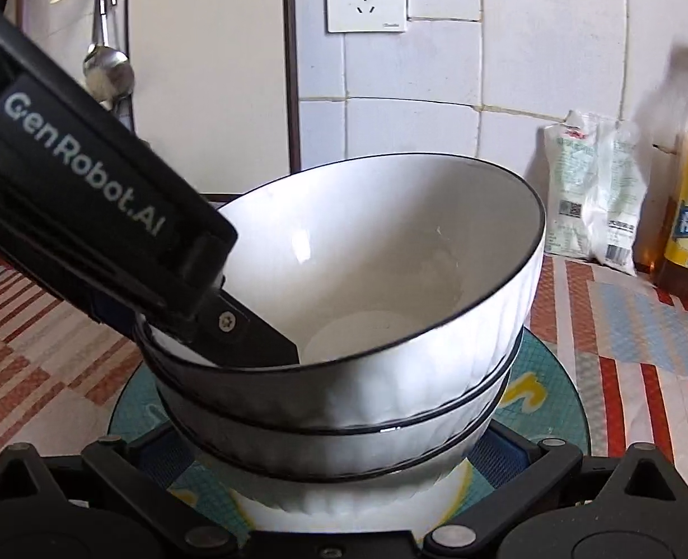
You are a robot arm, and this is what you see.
<question>How far off is the hanging ladle at (106, 65) from whoever took this picture? Reply in plain English.</question>
<answer>The hanging ladle at (106, 65) sits about 453 mm away.</answer>
<question>How far into the scene is the spot at (75, 142), counting from the camera? Reply in plain English.</question>
<answer>It's about 52 mm away.</answer>
<question>How far is it from the hanging ladle at (106, 65) over to the spot at (550, 145)? Reply in plain English.</question>
<answer>I get 560 mm.</answer>
<question>Which is closer to the camera if you compare the spot at (307, 241) and the spot at (123, 346)? Reply in plain English.</question>
<answer>Should be the spot at (307, 241).</answer>
<question>If I'm looking through this camera, how far away is the spot at (573, 237)? Reply in plain English.</question>
<answer>Estimated at 362 mm.</answer>
<question>Using depth, how far is the spot at (75, 142) from the spot at (307, 241)? Reply in plain English.</question>
<answer>They're about 107 mm apart.</answer>
<question>How far from the camera would you say the spot at (520, 350) is? Reply in plain English.</question>
<answer>About 190 mm from the camera.</answer>
